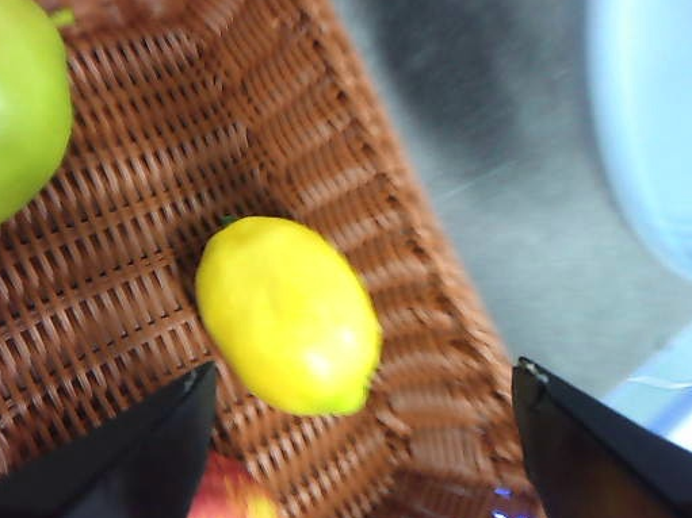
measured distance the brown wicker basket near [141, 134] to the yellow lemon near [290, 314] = 0.10 metres
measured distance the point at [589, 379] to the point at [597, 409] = 0.27 metres
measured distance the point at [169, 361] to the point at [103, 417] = 0.03 metres
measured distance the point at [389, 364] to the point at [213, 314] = 0.09 metres
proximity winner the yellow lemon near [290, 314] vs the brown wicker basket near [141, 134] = the yellow lemon
